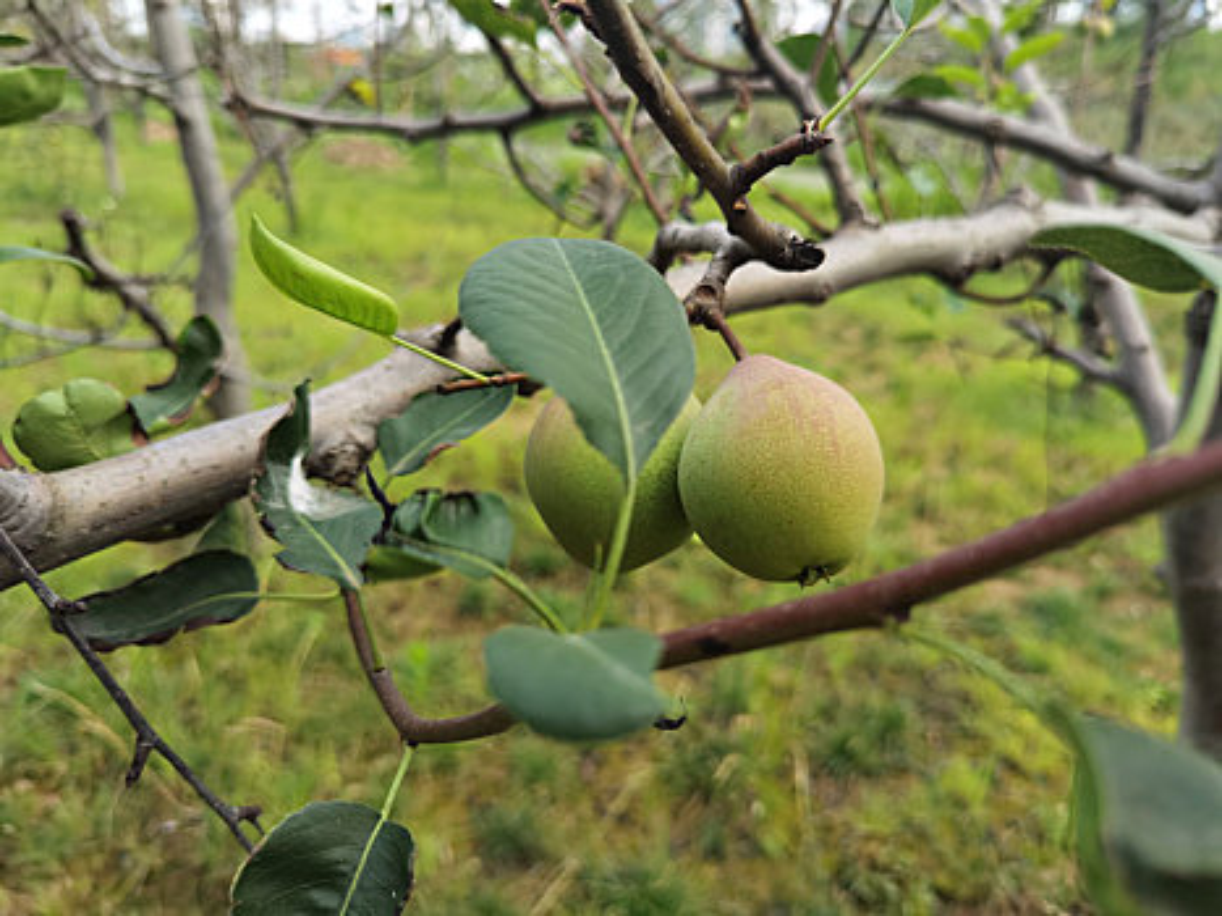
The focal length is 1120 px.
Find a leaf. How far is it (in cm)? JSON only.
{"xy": [587, 336], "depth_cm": 27.6}
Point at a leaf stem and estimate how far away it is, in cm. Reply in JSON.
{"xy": [611, 561], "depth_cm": 24.8}
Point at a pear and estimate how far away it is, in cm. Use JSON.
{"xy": [781, 472], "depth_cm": 31.1}
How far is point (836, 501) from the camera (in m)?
0.321
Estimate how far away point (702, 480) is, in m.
0.313
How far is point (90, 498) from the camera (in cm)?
32.4
